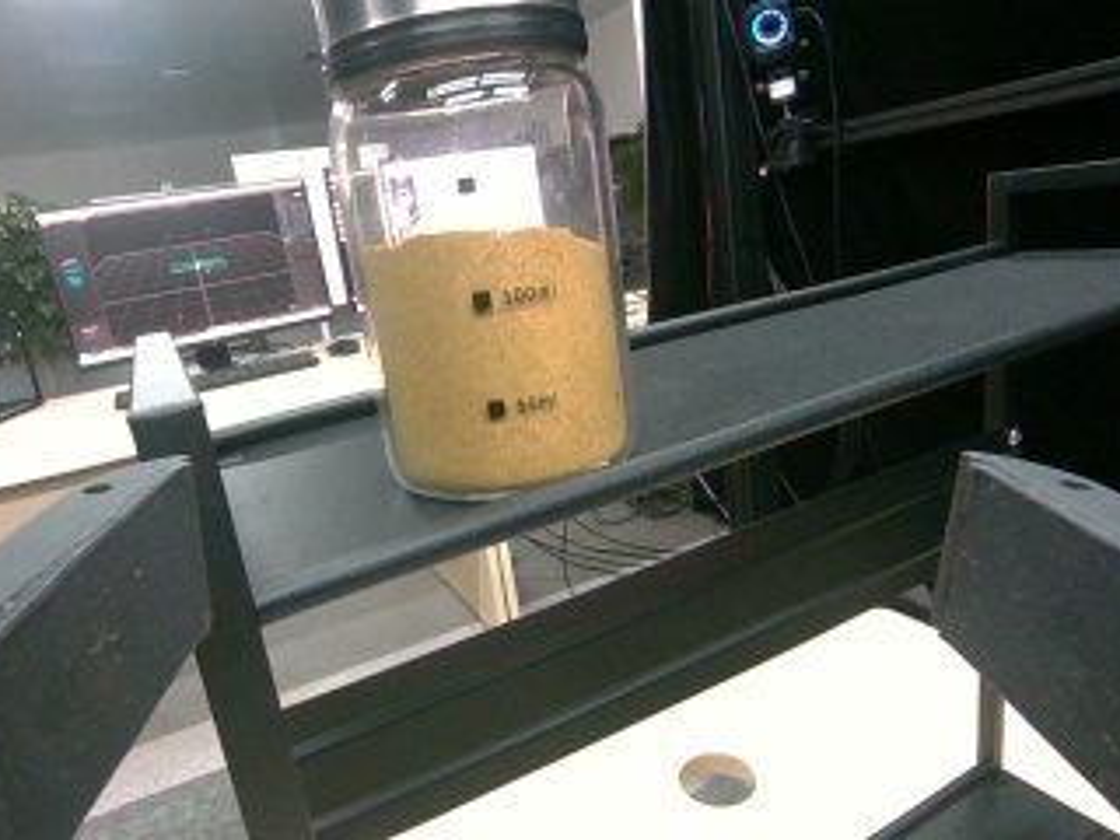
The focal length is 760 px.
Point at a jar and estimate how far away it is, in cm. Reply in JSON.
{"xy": [463, 127], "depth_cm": 13.5}
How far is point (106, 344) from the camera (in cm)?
182.6
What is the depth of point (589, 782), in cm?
47.3
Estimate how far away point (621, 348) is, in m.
0.16
